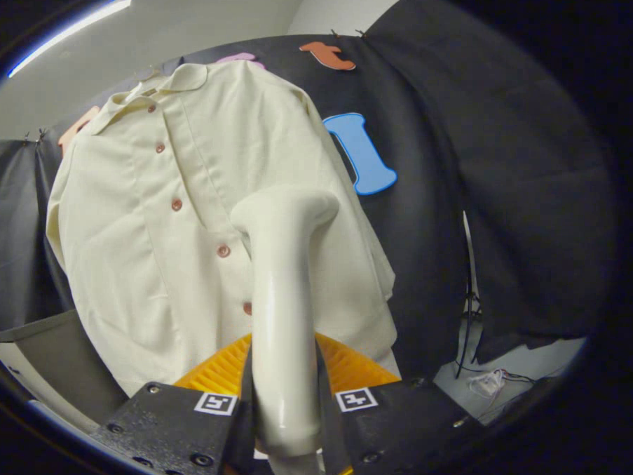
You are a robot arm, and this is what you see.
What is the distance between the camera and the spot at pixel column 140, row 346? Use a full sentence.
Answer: The spot at pixel column 140, row 346 appears at a camera distance of 17.9 centimeters.
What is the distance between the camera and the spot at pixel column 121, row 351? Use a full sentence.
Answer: The spot at pixel column 121, row 351 appears at a camera distance of 16.9 centimeters.
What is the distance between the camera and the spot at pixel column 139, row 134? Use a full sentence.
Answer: The spot at pixel column 139, row 134 appears at a camera distance of 21.6 centimeters.
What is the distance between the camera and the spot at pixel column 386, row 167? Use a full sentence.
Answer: The spot at pixel column 386, row 167 appears at a camera distance of 64.0 centimeters.
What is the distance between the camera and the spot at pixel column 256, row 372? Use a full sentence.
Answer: The spot at pixel column 256, row 372 appears at a camera distance of 9.4 centimeters.
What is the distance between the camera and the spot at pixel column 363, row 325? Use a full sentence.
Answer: The spot at pixel column 363, row 325 appears at a camera distance of 22.8 centimeters.
